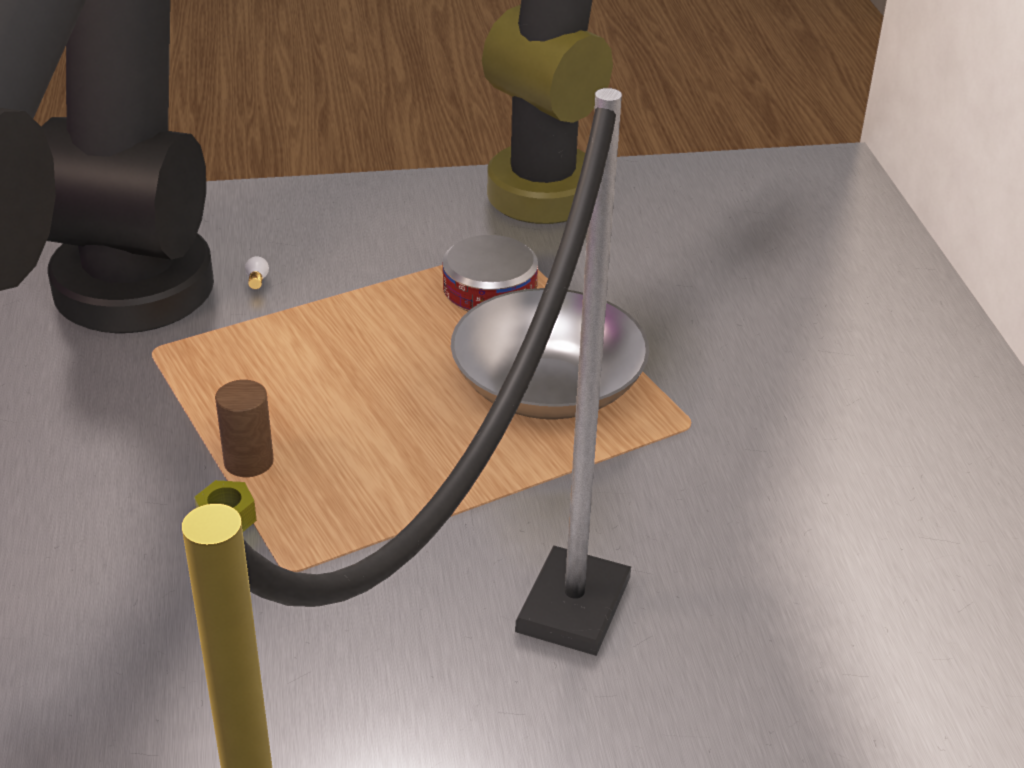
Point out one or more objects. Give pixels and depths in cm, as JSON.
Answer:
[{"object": "cylinder", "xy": [244, 428], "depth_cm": 108.6}, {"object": "bowl", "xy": [556, 374], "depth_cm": 122.0}]

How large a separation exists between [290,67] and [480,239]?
254.7cm

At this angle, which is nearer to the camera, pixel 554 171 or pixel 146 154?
pixel 146 154

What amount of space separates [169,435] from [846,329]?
1.929 feet

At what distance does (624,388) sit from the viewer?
114.3cm

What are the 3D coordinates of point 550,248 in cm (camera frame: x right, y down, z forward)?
(3.6, -12.8, 138.3)

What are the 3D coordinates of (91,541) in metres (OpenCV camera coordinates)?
(-0.305, 0.114, 1.062)

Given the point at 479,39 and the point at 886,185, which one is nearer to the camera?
the point at 886,185

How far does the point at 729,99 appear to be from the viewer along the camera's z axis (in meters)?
3.63

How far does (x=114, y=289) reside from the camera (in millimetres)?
1253

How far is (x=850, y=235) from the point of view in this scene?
1.41 metres

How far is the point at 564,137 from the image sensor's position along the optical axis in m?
1.39

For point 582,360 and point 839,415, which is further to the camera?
point 839,415

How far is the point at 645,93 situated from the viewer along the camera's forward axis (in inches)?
143.70

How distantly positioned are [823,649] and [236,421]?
17.76 inches

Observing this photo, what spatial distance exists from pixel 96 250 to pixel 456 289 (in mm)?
309

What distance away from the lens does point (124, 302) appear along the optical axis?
1.24 meters

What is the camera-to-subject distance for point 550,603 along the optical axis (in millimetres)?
1003
